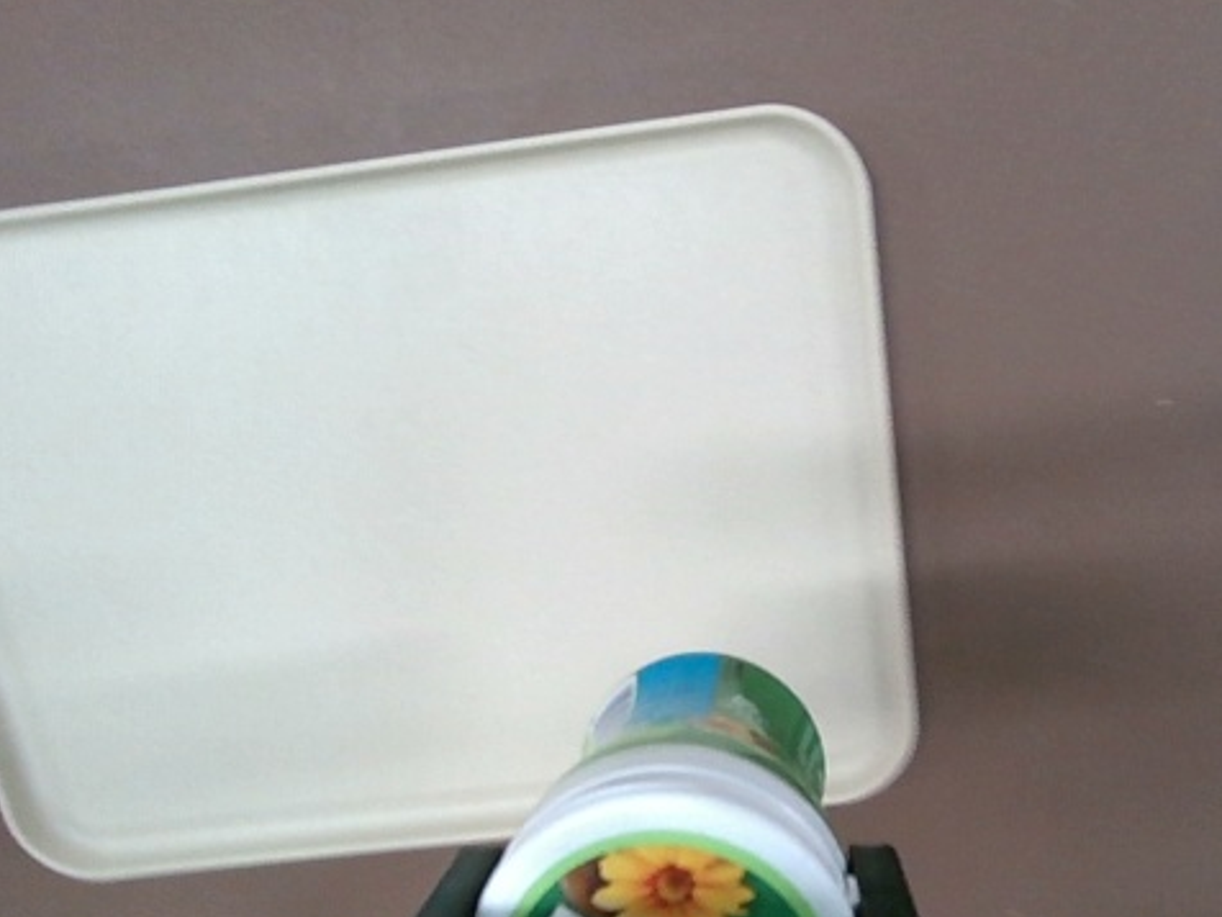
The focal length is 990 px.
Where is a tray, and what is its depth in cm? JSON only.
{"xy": [322, 476], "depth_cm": 38.0}
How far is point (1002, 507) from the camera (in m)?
0.384
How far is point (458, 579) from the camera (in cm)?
39.1
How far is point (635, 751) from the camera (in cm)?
14.5
